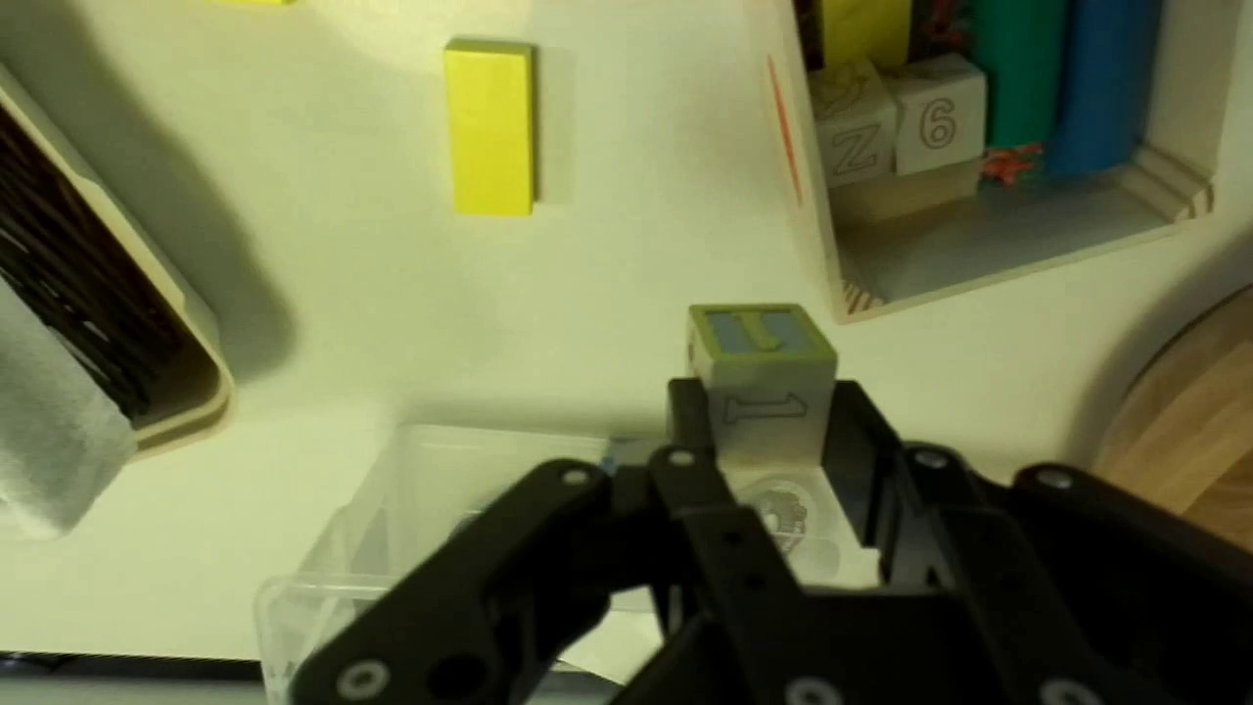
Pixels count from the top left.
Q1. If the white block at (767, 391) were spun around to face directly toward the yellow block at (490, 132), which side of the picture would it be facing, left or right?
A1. left

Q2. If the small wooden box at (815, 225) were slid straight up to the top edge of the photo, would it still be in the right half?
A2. yes

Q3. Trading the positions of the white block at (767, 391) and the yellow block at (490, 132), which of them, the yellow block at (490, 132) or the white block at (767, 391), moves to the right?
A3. the yellow block

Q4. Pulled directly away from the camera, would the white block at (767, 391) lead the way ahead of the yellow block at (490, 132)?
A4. no

